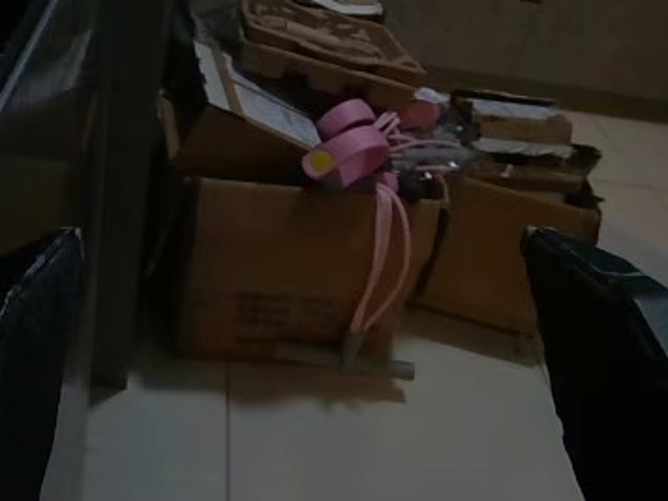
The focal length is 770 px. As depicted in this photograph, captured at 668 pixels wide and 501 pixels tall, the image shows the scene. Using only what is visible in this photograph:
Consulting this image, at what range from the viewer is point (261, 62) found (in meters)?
0.944

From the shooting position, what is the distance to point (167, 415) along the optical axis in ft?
3.134

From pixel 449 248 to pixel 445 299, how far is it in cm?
9.3

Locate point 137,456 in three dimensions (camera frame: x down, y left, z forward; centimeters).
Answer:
(24.0, 22.8, 90.2)

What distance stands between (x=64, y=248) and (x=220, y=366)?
94.1cm

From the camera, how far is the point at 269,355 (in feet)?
3.373

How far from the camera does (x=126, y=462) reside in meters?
0.893

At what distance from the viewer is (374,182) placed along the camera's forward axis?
92.6 cm

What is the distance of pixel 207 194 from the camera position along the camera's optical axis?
2.813 ft

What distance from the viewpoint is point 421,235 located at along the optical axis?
37.51 inches

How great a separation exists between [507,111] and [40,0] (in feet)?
3.334

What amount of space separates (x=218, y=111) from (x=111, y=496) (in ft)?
1.457

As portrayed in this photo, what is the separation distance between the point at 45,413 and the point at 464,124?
103.9cm

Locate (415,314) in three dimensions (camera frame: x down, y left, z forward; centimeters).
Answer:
(9.4, -12.3, 120.3)

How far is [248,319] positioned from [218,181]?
0.208 metres

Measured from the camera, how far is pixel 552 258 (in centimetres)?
10.2

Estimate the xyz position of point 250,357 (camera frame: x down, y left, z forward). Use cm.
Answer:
(14.0, 11.0, 102.7)

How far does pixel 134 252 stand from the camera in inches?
32.23
